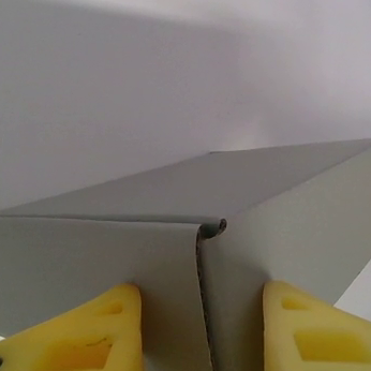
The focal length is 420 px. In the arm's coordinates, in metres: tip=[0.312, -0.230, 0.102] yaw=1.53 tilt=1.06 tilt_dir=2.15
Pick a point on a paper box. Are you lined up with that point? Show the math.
Paper box: at (94, 256)
Spot straight below the gripper: (196, 310)
Offset right in the image: about -0.008 m
Offset up in the image: about 0.011 m
Image right, in the arm's axes = (cos(yaw), sin(yaw)) = (cos(1.53), sin(1.53)) = (0.041, 0.999)
Image up, in the arm's axes = (-sin(yaw), cos(yaw)) = (-0.999, 0.041)
Move = offset right * image right + offset up * image up = -0.008 * (0.041, 0.999) + 0.011 * (-0.999, 0.041) = (-0.011, -0.008) m
Goal = tip + move = (0.312, -0.230) + (-0.011, -0.008) = (0.301, -0.238) m
Distance to move = sqrt((-0.011)^2 + (-0.008)^2) = 0.014 m
Lined up (within 0.02 m)? 0.014 < 0.02, so yes
